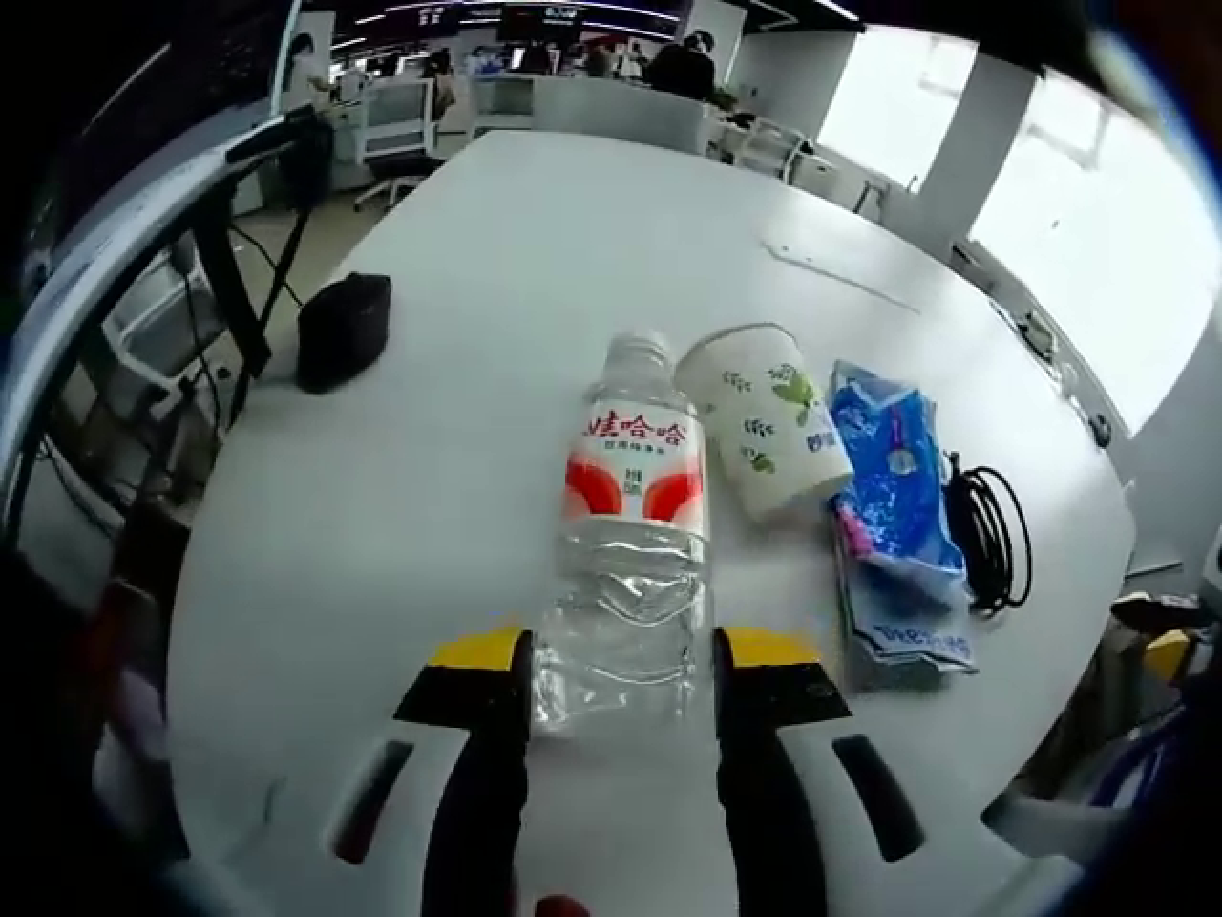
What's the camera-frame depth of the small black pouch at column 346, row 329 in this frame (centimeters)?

17.5 cm

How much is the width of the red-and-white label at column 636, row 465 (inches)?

1.6 in

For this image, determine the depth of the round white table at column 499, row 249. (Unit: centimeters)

29.9 cm

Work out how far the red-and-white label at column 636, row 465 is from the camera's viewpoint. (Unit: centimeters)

12.0 cm

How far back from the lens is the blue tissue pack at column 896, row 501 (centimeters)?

18.5 cm

